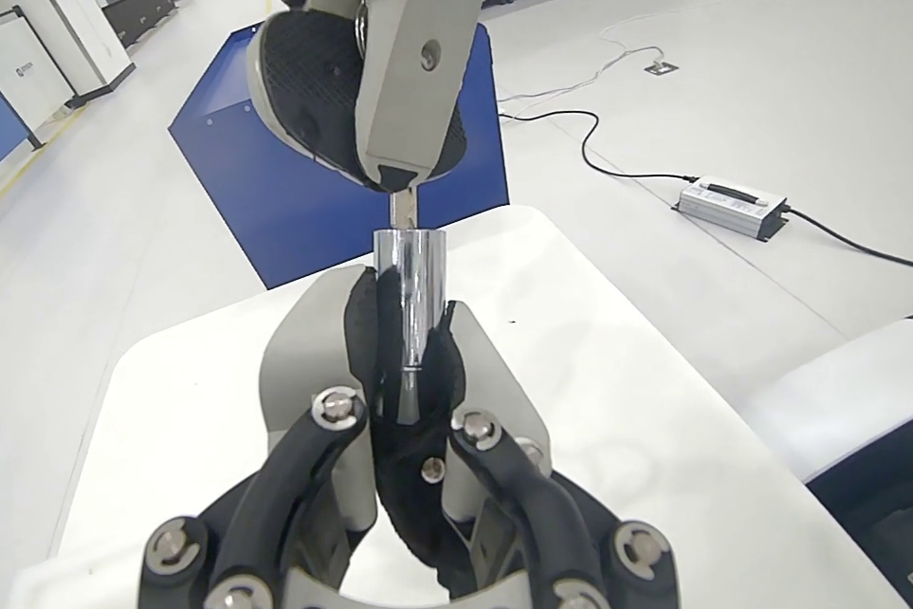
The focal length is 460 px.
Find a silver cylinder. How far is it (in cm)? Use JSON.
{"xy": [413, 252], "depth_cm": 11.6}
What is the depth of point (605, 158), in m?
1.794
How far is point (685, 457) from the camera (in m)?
0.331
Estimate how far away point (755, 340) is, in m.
1.069
